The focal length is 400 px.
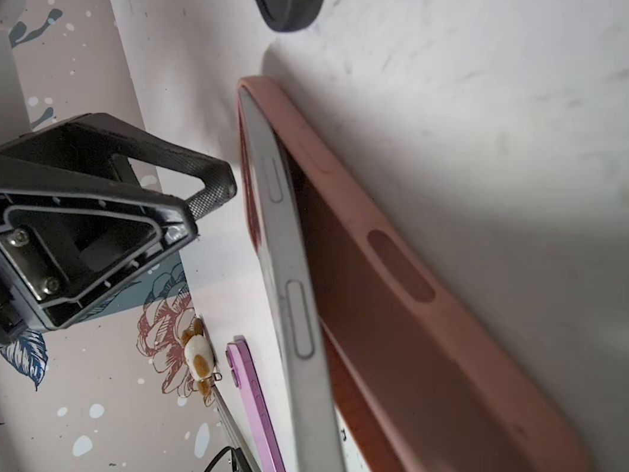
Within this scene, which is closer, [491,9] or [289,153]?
[491,9]

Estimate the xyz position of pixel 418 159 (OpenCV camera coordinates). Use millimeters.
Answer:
(21, -14, 80)

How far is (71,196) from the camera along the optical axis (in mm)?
150

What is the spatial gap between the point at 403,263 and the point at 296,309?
25 mm

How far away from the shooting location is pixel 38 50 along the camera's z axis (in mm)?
680

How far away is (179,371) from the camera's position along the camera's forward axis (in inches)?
29.88

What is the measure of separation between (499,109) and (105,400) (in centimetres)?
81.8

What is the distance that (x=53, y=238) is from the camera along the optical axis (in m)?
0.16

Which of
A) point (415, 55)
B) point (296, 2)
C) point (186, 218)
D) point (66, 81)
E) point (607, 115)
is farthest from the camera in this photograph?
point (66, 81)

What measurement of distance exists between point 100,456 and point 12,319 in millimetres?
683

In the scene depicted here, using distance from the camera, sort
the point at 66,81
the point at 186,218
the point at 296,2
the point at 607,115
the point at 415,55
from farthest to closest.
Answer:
the point at 66,81 → the point at 186,218 → the point at 296,2 → the point at 415,55 → the point at 607,115

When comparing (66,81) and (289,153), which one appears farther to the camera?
(66,81)

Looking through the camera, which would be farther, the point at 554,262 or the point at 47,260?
the point at 47,260

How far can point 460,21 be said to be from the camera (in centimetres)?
6.5

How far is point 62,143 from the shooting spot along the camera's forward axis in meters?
0.19

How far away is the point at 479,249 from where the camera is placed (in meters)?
0.07

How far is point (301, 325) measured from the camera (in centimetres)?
7.8

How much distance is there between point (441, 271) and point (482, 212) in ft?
0.06

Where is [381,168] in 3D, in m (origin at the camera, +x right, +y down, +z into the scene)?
(0.015, -0.014, 0.092)

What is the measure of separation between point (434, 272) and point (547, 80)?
0.131 ft

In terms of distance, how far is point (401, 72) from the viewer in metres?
0.08

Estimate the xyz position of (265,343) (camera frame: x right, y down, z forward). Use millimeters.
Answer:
(-31, 67, 261)

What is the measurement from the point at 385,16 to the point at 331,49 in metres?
0.02
